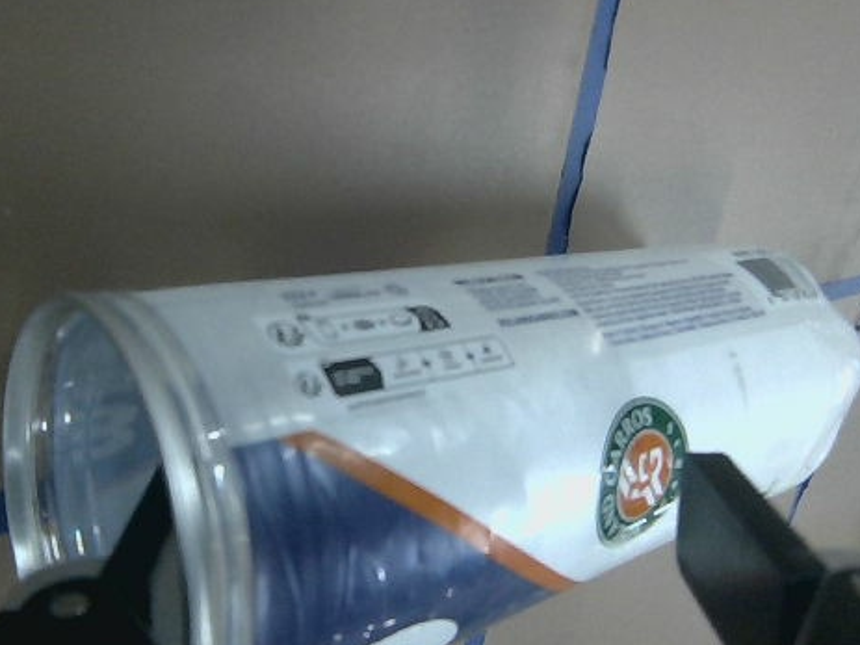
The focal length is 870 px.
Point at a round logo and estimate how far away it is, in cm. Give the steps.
Location: (645, 445)
Edge pixels: (634, 535), (650, 401)
Apparent span = √((650 − 634)² + (535 − 401)²) = 135 px
Real span ≈ 2.7 cm
Depth = focal length × real span ÷ apparent span = 870 × 2.7 ÷ 135 = 17.4 cm
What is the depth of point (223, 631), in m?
0.11
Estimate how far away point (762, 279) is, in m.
0.23
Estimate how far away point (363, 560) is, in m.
0.13
